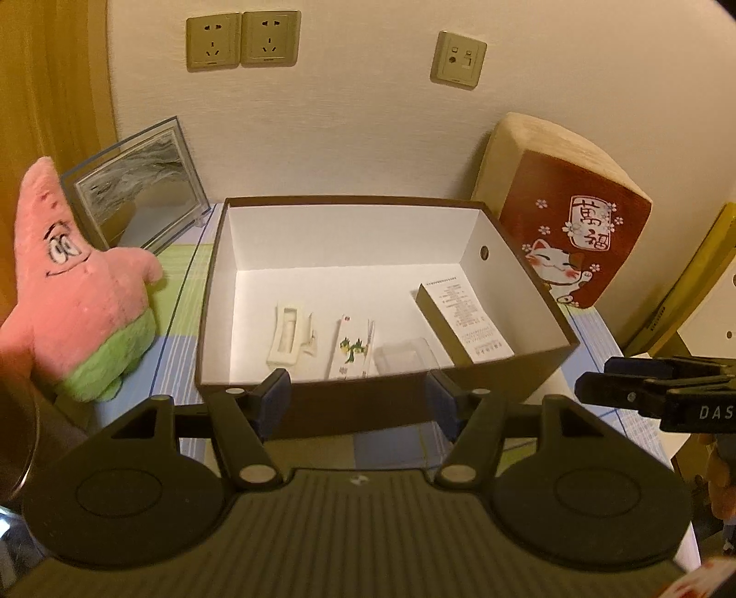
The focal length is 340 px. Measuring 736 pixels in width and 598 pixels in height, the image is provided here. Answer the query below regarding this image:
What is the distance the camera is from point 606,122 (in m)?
0.532

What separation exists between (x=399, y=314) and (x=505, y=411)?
350mm

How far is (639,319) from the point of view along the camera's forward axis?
1.236 m

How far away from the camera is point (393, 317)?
0.432 m

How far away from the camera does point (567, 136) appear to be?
1.388 ft

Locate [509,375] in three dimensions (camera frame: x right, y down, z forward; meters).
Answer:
(0.139, 0.076, 0.287)

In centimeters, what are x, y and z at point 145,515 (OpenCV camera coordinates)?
(-3.7, 3.9, 4.2)

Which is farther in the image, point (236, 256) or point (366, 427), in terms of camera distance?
point (236, 256)

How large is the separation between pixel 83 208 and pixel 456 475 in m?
0.474

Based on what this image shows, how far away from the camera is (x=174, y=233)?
47.8cm

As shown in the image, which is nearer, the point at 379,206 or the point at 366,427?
the point at 366,427

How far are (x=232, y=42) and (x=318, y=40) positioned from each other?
0.128 m

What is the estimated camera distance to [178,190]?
467mm

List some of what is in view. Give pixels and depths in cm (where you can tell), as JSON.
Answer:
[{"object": "printed carton", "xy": [465, 320], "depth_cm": 39.7}, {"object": "brown box", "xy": [368, 400], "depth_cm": 26.1}, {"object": "clear plastic tray", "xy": [405, 358]}, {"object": "pink star plush", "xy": [81, 299], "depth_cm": 23.1}]

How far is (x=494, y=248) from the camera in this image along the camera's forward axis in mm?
427

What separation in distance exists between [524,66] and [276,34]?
416 millimetres

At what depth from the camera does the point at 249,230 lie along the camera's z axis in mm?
411

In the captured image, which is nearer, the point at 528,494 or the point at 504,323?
the point at 528,494
